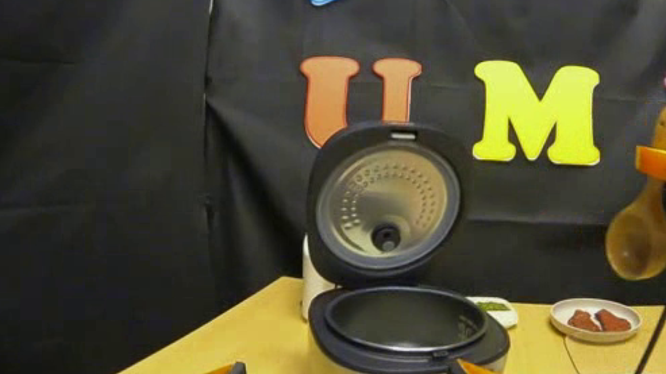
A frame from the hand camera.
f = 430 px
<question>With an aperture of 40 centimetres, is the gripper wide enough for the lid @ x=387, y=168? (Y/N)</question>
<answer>Y.</answer>
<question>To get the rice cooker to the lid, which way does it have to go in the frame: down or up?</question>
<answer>up</answer>
